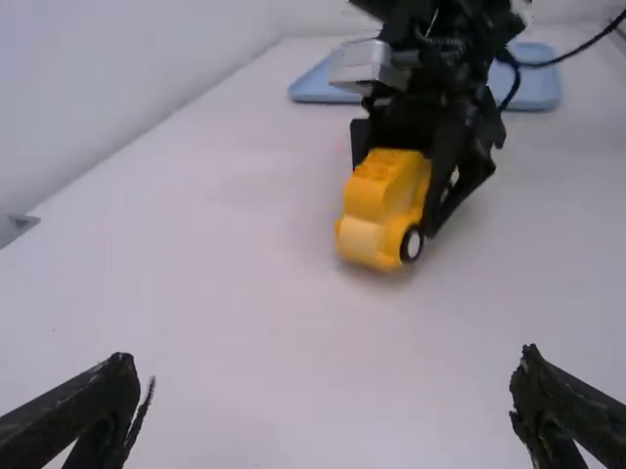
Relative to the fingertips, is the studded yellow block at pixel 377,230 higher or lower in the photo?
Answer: In the photo, the studded yellow block at pixel 377,230 appears higher than the fingertips.
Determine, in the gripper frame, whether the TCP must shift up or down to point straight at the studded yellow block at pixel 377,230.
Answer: Move the gripper down.
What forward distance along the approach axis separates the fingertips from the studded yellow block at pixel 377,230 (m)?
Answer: 0.160 metres in the pointing direction.
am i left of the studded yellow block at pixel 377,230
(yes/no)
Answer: yes
